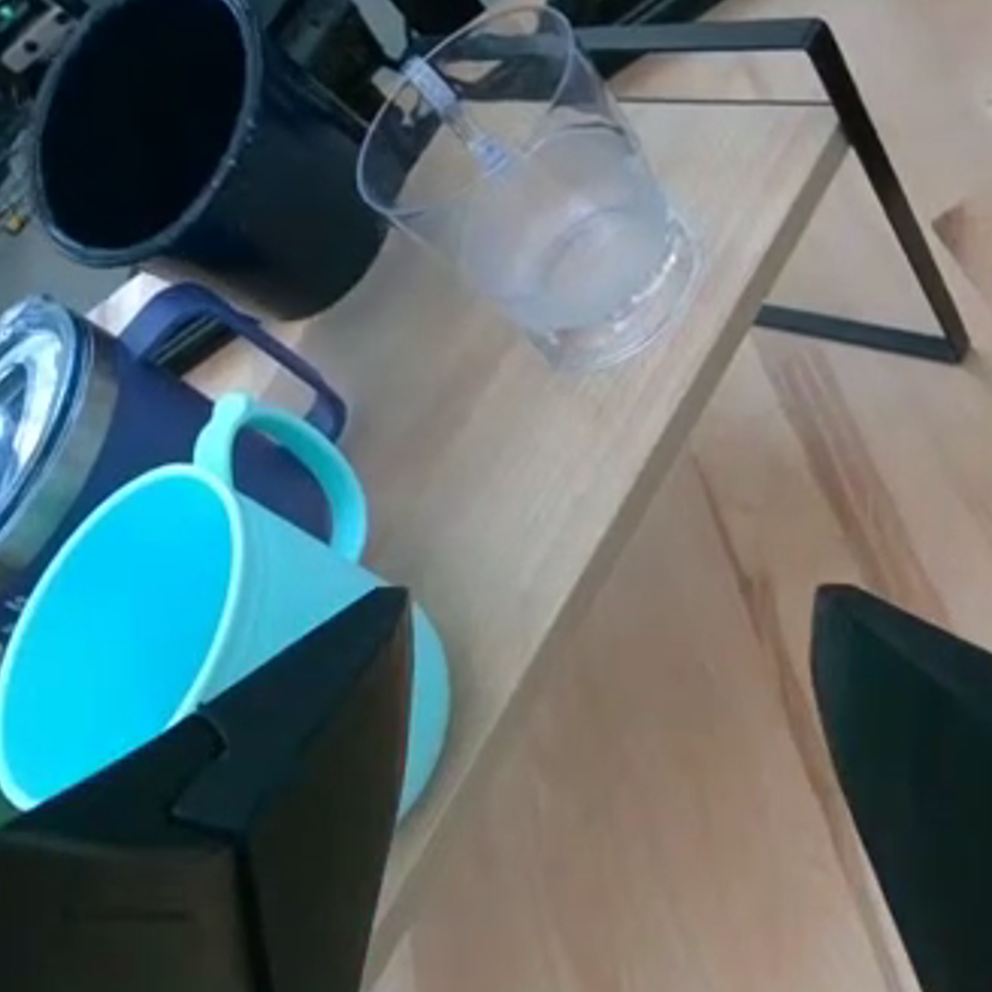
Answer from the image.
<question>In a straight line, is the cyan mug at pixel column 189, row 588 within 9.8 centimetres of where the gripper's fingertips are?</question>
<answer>No.</answer>
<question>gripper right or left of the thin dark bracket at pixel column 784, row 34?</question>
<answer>Left.</answer>
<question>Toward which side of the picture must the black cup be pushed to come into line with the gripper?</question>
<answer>Right.</answer>
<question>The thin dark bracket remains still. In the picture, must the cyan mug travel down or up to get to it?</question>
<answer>Up.</answer>
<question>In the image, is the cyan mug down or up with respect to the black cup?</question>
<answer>Down.</answer>
